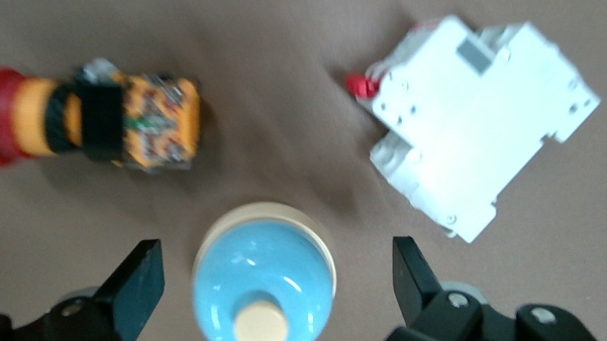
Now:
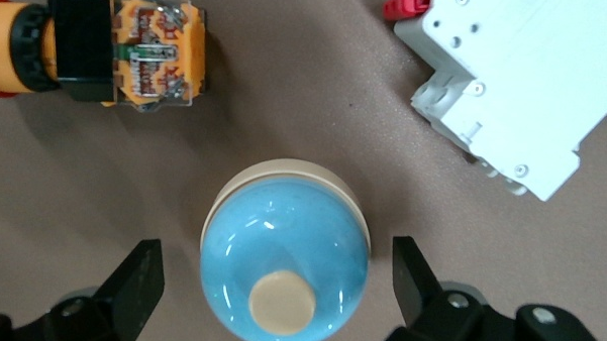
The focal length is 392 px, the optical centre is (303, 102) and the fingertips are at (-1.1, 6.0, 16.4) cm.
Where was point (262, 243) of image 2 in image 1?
[245, 277]
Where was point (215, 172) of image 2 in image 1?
[206, 212]
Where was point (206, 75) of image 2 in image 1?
[200, 136]
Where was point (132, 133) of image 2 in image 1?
[137, 183]
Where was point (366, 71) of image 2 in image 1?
[332, 130]
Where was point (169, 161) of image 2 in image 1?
[167, 205]
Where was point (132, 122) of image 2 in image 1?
[137, 174]
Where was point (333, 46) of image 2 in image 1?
[305, 110]
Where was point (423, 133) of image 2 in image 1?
[379, 182]
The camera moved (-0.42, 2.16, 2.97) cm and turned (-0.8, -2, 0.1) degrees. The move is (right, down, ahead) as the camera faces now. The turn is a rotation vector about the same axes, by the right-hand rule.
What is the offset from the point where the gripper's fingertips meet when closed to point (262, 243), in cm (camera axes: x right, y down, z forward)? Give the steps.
In image 1: (245, 277)
Lens distortion: small
Corrected for the turn = (245, 277) rotated by (0.8, 2, -0.1) degrees = (260, 270)
Shift in y = 270 - 243 = 27 px
Pixels from centre = 270 - 102 = 168 px
Depth = (focal length × move down - pixels from centre × move ahead) / shift = (392 × 2.16 - 168 × 2.97) / 27 = (846.72 - 498.96) / 27 = 347.76 / 27 = 12.9 cm
Right of the camera = (x - centre x) × depth / focal length = (262 - 303) × 12.9 / 392 = -1.3 cm
Down from the camera = (y - centre y) × depth / focal length = (243 - 102) × 12.9 / 392 = 4.6 cm
From the fingertips = (right, down, depth) - fingertips = (-1.3, 4.6, 12.9) - (-1.1, 6.0, 16.4) = (-0.2, -1.4, -3.5) cm
Between the fingers? maybe
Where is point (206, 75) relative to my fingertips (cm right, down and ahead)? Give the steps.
In image 1: (200, 136)
Lens distortion: small
Corrected for the turn = (200, 136) rotated by (0.8, 2, -0.1) degrees = (215, 130)
Shift in y = 130 - 75 = 55 px
Pixels from centre = 130 - 102 = 28 px
Depth = (focal length × move down - pixels from centre × move ahead) / shift = (392 × 2.16 - 28 × 2.97) / 55 = (846.72 - 83.16) / 55 = 763.56 / 55 = 13.9 cm
Right of the camera = (x - centre x) × depth / focal length = (206 - 303) × 13.9 / 392 = -3.4 cm
Down from the camera = (y - centre y) × depth / focal length = (75 - 102) × 13.9 / 392 = -1.0 cm
From the fingertips = (right, down, depth) - fingertips = (-3.4, -1.0, 13.9) - (-1.1, 6.0, 16.4) = (-2.3, -7.0, -2.5) cm
Between the fingers? no
